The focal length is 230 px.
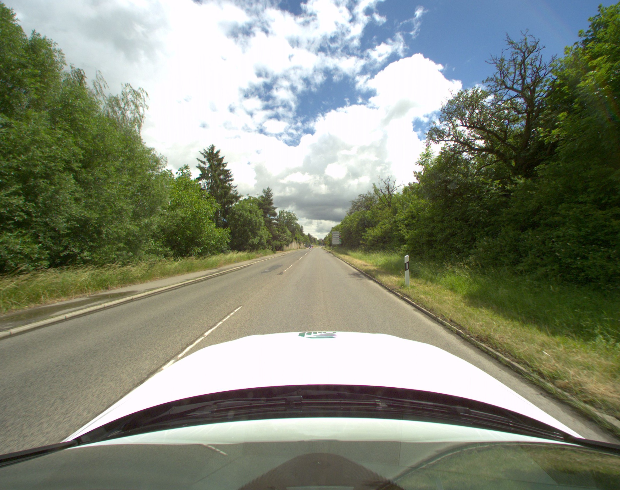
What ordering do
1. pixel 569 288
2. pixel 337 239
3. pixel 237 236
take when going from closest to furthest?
1. pixel 569 288
2. pixel 237 236
3. pixel 337 239

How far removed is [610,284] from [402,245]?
13.8m

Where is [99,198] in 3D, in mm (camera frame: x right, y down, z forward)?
(-8686, -1788, 9376)

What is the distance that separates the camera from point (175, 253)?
17.3 metres

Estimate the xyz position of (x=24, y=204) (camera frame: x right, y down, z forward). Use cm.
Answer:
(-868, -114, 695)

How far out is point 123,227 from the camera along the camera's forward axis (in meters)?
10.1

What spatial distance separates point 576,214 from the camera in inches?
239

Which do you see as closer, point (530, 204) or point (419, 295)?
point (419, 295)

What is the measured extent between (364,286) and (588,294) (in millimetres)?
5445

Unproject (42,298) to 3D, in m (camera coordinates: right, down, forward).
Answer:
(-8.35, 1.65, 7.13)

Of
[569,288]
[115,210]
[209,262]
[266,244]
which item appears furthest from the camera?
[266,244]

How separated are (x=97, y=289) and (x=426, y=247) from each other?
51.7 ft

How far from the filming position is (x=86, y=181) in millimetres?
10042

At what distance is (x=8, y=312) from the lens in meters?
6.20

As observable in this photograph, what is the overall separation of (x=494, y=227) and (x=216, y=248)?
2090 centimetres

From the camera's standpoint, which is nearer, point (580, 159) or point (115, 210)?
point (580, 159)

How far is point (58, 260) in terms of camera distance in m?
9.12

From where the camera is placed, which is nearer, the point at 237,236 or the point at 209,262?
the point at 209,262

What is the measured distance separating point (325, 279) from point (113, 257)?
8.98 m

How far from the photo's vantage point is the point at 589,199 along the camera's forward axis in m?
5.98

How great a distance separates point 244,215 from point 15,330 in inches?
1072

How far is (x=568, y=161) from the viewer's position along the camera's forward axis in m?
7.11

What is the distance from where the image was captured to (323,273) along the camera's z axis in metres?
12.4
